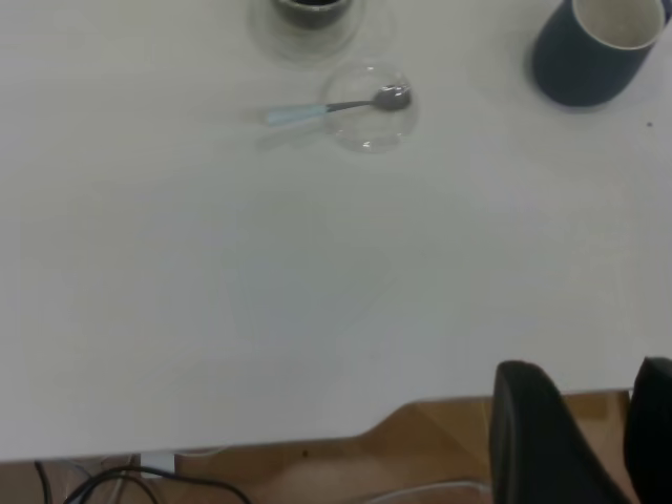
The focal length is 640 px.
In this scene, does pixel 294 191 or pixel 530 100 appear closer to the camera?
pixel 294 191

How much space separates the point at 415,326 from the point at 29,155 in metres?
0.343

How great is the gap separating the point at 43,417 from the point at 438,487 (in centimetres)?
81.8

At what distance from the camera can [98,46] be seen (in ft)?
1.877

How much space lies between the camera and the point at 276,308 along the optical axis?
0.508 m

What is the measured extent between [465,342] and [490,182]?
0.482ft

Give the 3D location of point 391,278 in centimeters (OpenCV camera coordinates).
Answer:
(3.9, 1.6, 52.5)

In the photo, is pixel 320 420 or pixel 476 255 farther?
pixel 476 255

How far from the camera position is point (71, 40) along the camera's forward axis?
572 mm

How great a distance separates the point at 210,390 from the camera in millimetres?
483

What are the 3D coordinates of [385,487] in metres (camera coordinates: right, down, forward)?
(0.074, 0.397, 1.122)

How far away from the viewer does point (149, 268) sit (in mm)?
510

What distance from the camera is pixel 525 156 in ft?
1.887

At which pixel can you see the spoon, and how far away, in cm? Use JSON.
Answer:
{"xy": [299, 113], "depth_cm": 56.8}

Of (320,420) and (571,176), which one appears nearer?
(320,420)

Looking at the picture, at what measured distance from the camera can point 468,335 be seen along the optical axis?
51.5cm

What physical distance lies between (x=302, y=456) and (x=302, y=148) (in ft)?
2.383

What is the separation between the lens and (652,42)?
51.7 centimetres
